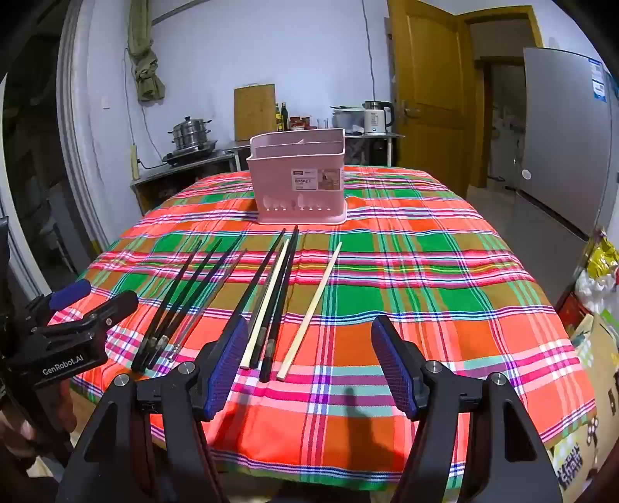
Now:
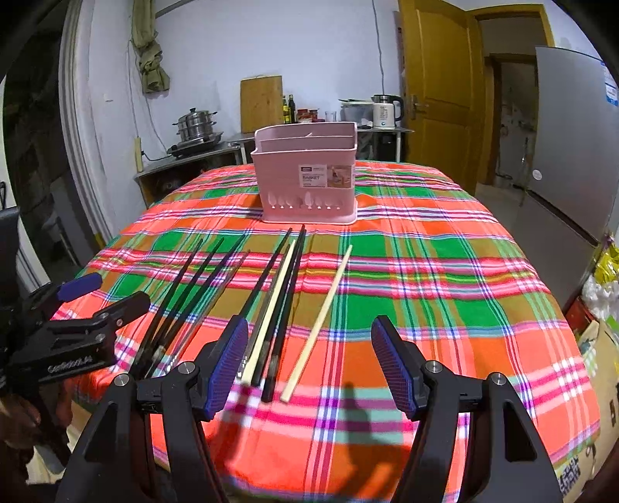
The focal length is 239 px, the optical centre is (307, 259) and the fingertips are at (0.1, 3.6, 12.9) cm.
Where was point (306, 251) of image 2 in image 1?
[299, 248]
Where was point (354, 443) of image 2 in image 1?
[347, 416]
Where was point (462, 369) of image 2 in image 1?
[447, 351]
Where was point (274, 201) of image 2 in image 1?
[269, 204]
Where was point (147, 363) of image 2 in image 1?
[151, 351]
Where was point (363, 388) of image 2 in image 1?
[354, 367]
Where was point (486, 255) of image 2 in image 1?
[470, 248]
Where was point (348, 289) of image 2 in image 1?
[338, 281]
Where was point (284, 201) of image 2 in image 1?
[278, 204]
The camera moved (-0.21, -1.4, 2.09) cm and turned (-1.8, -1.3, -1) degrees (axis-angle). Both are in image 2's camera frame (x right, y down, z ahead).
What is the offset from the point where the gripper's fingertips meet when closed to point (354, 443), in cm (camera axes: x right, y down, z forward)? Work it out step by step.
Match in image 1: (347, 416)
Lens distortion: too large to triangulate
Depth ≈ 11.4 cm
Right of the camera ≈ 2.9 cm
Down from the camera ≈ 11.5 cm
From the fingertips = (right, down, depth) - fingertips = (2.9, 11.5, 11.4) - (0.1, 3.6, 12.9) = (2.8, 7.9, -1.5) cm
Between the fingers? no
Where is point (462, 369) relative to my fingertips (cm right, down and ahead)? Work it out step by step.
Match in image 1: (447, 351)
Lens distortion: too large to triangulate
Depth ≈ 14.1 cm
Right of the camera ≈ 11.9 cm
Down from the camera ≈ 8.5 cm
From the fingertips = (right, down, depth) - fingertips = (11.9, 8.5, 14.1) - (0.1, 3.6, 12.9) = (11.8, 4.9, 1.2) cm
Between the fingers? no
